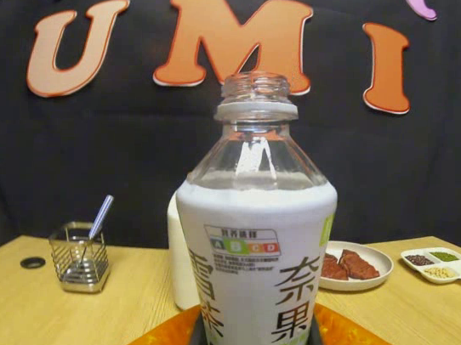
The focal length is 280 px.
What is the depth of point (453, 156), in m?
0.713
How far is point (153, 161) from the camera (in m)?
0.543
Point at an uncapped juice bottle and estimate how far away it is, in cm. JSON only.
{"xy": [257, 274], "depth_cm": 8.4}
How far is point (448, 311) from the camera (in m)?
0.301
